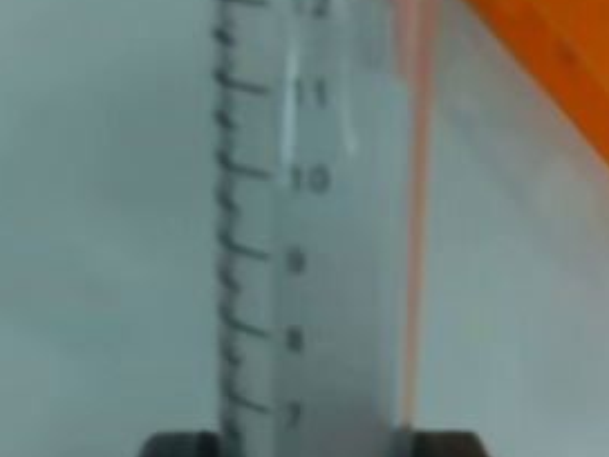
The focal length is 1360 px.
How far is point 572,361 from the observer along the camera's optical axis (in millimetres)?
327

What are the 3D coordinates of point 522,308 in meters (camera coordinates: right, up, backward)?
(0.053, -0.019, -0.333)

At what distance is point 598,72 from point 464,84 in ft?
0.252

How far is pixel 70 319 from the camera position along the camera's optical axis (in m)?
0.355

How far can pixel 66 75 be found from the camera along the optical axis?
1.228ft

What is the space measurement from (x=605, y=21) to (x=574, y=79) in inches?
1.76

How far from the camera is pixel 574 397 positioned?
325 millimetres

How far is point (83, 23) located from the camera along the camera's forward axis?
0.377m

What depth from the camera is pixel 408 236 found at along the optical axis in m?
0.344

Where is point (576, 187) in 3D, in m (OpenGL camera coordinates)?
(0.067, 0.010, -0.339)

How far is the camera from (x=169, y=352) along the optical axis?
0.347 metres

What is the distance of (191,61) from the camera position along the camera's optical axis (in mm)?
367

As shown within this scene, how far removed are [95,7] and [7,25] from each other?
0.026 meters

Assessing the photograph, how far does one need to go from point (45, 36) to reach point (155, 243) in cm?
7.0

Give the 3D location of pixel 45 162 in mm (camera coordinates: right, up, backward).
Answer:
(-70, 18, -368)

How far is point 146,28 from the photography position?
373 mm
